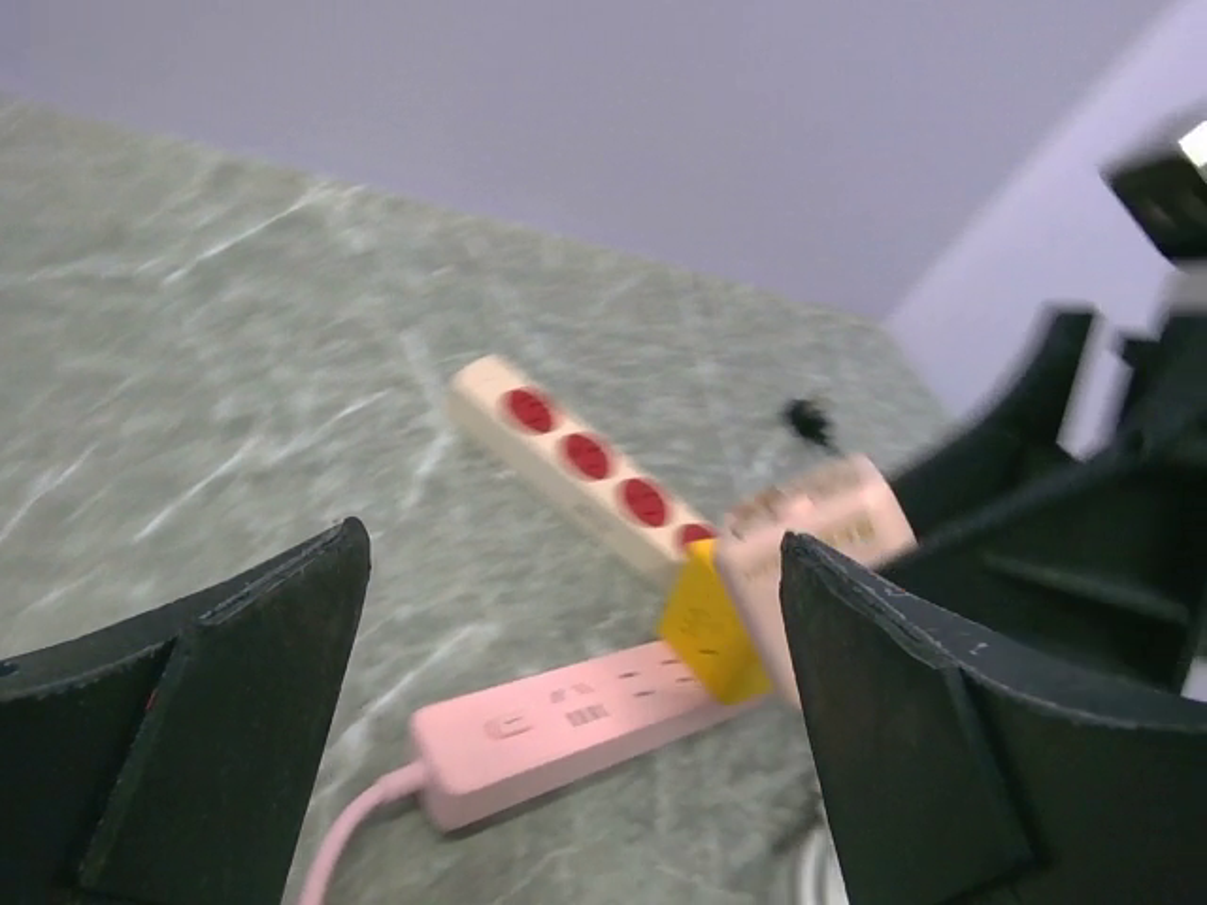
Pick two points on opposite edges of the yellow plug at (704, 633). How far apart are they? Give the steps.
Real size ≈ 6.8 cm
Edge pixels: (680, 572), (732, 701)
Size in the image = √((732 − 680)² + (701 − 572)²) = 139 px
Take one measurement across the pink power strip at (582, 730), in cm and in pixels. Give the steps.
Real size ≈ 4.8 cm
Edge pixels: (562, 667), (596, 771)
Size in the image = √((596 − 562)² + (771 − 667)²) = 109 px
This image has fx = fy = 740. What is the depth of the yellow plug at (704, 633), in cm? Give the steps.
Distance from the camera = focal length × real size ÷ size in the image = 740 × 6.8 ÷ 139 = 36.2 cm
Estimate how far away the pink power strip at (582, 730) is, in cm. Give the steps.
Distance from the camera = focal length × real size ÷ size in the image = 740 × 4.8 ÷ 109 = 32.6 cm
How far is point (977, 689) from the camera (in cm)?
7.4
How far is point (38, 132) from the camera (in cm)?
45.7
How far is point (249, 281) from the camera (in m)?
0.458
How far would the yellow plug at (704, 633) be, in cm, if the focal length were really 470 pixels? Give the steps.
Distance from the camera = focal length × real size ÷ size in the image = 470 × 6.8 ÷ 139 = 23.0 cm
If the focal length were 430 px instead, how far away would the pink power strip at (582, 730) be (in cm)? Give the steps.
Distance from the camera = focal length × real size ÷ size in the image = 430 × 4.8 ÷ 109 = 18.9 cm
